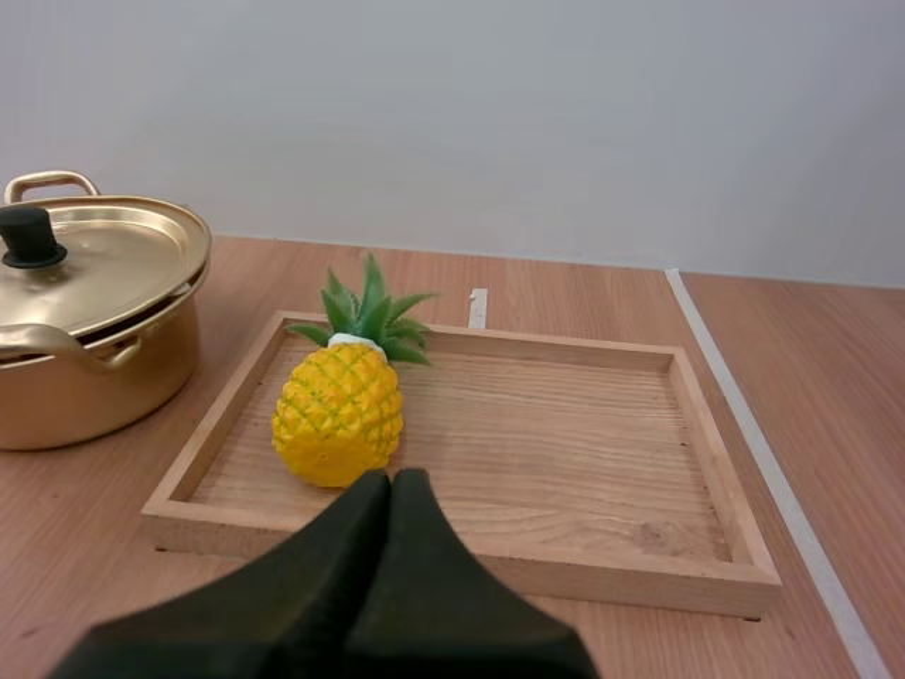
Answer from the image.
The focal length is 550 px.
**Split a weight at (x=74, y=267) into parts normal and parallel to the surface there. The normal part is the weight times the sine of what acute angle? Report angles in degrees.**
84

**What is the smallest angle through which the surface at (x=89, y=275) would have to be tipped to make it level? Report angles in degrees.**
8

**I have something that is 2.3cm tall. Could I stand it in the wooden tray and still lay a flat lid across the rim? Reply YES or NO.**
NO.

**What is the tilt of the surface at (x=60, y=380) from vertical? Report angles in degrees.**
18

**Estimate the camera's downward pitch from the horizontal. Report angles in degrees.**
36

